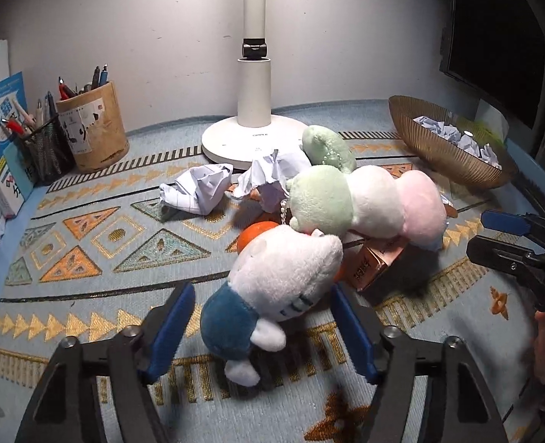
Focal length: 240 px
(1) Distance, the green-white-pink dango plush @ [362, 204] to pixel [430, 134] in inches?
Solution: 8.4 inches
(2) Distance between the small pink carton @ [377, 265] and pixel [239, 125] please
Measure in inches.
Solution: 11.3 inches
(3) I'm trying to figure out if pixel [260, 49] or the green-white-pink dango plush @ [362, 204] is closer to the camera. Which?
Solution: The green-white-pink dango plush @ [362, 204]
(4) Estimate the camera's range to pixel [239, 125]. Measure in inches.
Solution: 13.1 inches
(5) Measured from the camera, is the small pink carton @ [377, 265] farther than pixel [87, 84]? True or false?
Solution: False
